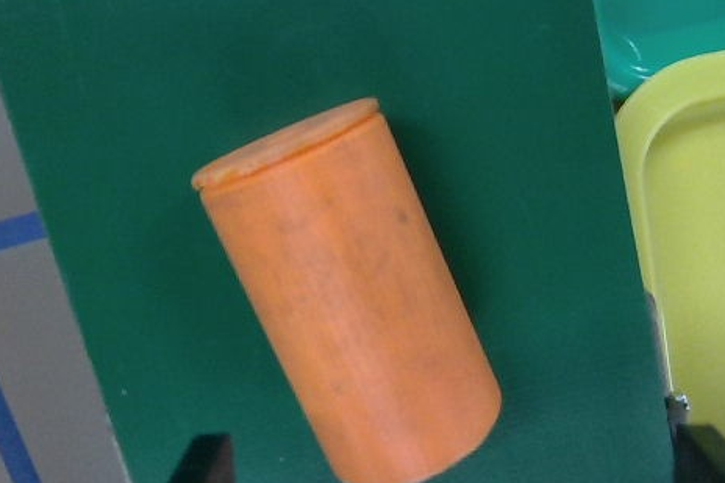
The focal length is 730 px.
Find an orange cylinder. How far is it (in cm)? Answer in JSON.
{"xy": [314, 208], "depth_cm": 14.7}
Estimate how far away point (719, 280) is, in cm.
27.3
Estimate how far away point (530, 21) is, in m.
0.182
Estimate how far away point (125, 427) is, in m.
0.193
